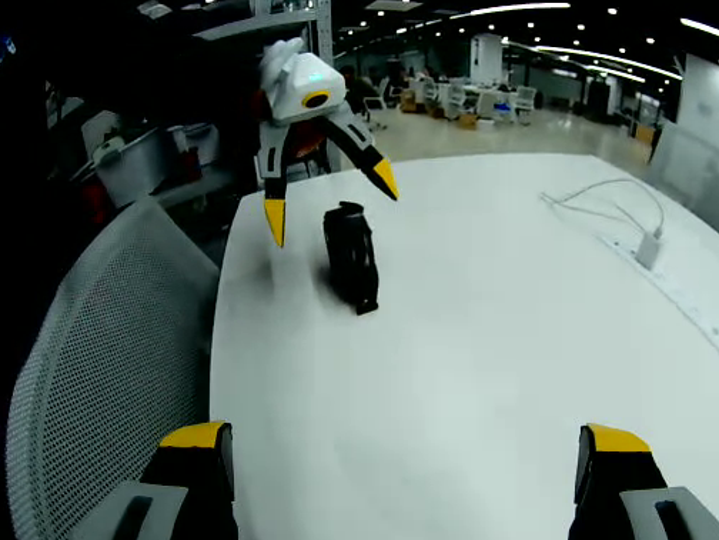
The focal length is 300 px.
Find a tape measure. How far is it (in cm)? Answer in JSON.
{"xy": [353, 255], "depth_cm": 30.3}
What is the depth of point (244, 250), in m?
0.391
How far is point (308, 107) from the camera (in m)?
0.244
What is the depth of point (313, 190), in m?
0.564
